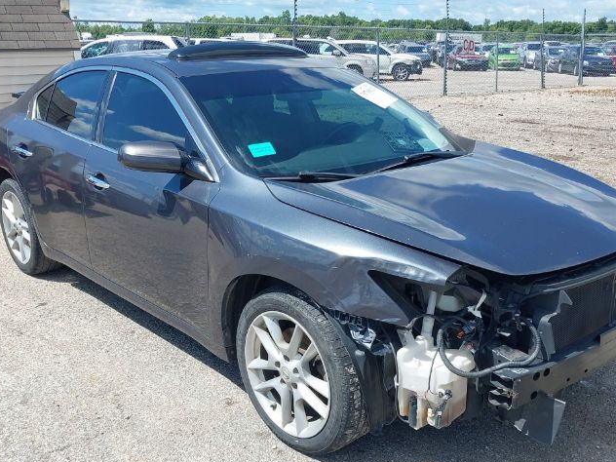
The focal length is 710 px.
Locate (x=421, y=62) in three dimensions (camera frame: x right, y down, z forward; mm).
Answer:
(4735, -6996, 29864)

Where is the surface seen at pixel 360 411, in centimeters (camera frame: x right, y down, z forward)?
(22, 77, 300)

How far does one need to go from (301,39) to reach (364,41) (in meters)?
7.93

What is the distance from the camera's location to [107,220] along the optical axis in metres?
4.30

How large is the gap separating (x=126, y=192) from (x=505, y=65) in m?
31.1

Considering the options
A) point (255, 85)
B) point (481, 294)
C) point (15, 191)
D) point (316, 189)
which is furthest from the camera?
point (15, 191)

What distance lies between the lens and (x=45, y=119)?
5209 mm

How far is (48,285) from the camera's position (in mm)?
5670

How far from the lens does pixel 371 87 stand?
4.63 meters

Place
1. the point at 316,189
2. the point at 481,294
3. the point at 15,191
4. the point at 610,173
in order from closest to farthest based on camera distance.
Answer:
the point at 481,294 < the point at 316,189 < the point at 15,191 < the point at 610,173

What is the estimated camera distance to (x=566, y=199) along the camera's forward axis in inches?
138

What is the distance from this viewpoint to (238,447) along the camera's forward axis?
3.42 meters

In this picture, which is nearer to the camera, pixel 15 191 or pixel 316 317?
pixel 316 317

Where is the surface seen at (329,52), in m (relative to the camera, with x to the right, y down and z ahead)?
(0.75, -6.07, 24.47)

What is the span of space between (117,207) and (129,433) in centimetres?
131

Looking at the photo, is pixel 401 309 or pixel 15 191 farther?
pixel 15 191

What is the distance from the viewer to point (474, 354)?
280 cm

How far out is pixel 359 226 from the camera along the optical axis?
2987 millimetres

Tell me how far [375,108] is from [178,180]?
1.34 metres

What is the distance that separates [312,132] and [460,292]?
1.49 metres

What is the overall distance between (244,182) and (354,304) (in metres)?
0.93

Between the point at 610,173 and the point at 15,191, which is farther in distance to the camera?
the point at 610,173

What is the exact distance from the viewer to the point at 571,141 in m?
11.7
